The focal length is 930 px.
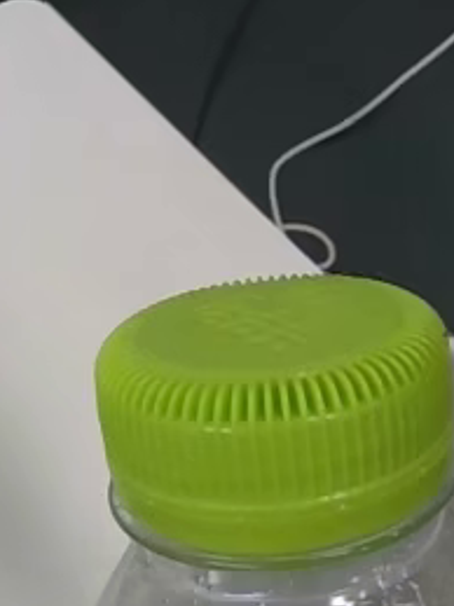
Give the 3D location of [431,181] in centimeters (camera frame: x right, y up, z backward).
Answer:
(30.5, 17.9, -137.7)

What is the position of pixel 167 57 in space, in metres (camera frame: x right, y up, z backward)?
(-0.095, 0.407, -1.634)

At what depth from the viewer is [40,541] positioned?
55.2cm

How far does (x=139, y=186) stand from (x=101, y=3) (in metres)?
1.202

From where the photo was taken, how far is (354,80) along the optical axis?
1492mm

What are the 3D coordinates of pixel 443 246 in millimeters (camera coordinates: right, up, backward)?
(314, 80, -1331)

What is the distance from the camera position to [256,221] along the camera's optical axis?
0.586 metres

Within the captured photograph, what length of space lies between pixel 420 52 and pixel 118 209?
984 mm

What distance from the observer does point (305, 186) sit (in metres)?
1.447

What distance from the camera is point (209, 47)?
1.612 m

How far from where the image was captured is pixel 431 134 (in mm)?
1407

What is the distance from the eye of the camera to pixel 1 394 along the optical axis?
0.599 metres

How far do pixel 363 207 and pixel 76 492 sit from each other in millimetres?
930

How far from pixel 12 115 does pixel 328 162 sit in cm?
83.0

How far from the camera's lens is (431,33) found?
1.478 meters

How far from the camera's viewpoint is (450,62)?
1444mm
